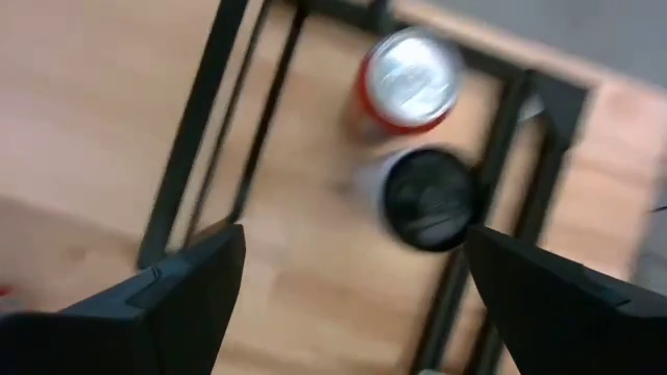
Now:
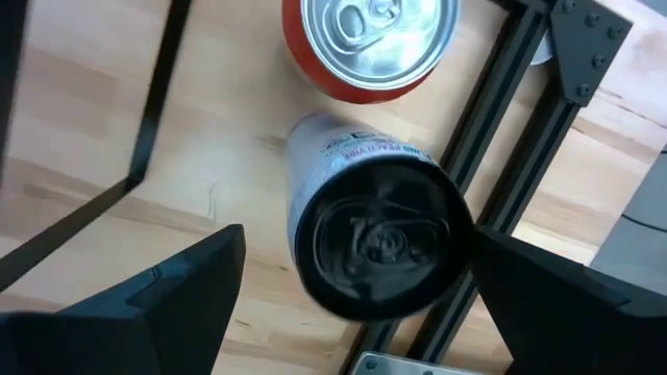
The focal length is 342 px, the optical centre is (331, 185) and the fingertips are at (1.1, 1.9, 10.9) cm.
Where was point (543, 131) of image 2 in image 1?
[547, 164]
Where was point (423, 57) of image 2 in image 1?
[442, 103]
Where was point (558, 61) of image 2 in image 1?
[549, 112]
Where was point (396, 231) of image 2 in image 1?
[437, 192]
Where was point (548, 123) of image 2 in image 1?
[551, 157]
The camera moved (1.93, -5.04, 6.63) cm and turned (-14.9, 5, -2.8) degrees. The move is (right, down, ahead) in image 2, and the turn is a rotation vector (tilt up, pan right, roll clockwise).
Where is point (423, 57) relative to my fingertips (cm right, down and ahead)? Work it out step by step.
Match in image 1: (442, 103)
Lens distortion: small
With the camera's turn undone = (442, 103) rotated by (14.9, -5, 2.8) degrees = (425, 9)
Parallax in y = 9 - 57 = -48 px
Pixels from centre = 9 - 185 = -176 px
Depth = (focal length * move down - pixels from centre * move ahead) / parallax = (342 * (-5.04) - (-176) * 6.63) / (-48) = (-1723.68 - (-1166.88)) / (-48) = -556.8 / (-48) = 11.6 cm
Right of the camera = (x - centre x) * depth / focal length = (423 - 331) * 11.6 / 342 = 3.1 cm
Down from the camera = (y - centre y) * depth / focal length = (57 - 185) * 11.6 / 342 = -4.3 cm
Offset = (right, down, depth) - fingertips = (3.1, -4.3, 11.6) - (1.1, 1.9, 10.9) = (2.0, -6.2, 0.7) cm
Is that point where the fingertips would close? no
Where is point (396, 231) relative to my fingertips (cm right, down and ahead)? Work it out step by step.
Match in image 1: (437, 192)
Lens distortion: small
With the camera's turn undone = (437, 192) rotated by (14.9, -5, 2.8) degrees = (409, 107)
Parallax in y = 107 - 231 = -124 px
Pixels from centre = 107 - 185 = -78 px
Depth = (focal length * move down - pixels from centre * move ahead) / parallax = (342 * (-5.04) - (-78) * 6.63) / (-124) = (-1723.68 - (-517.14)) / (-124) = -1206.54 / (-124) = 9.7 cm
Right of the camera = (x - centre x) * depth / focal length = (396 - 331) * 9.7 / 342 = 1.8 cm
Down from the camera = (y - centre y) * depth / focal length = (231 - 185) * 9.7 / 342 = 1.3 cm
Offset = (right, down, depth) - fingertips = (1.8, 1.3, 9.7) - (1.1, 1.9, 10.9) = (0.7, -0.6, -1.2) cm
Is that point where the fingertips would close? yes
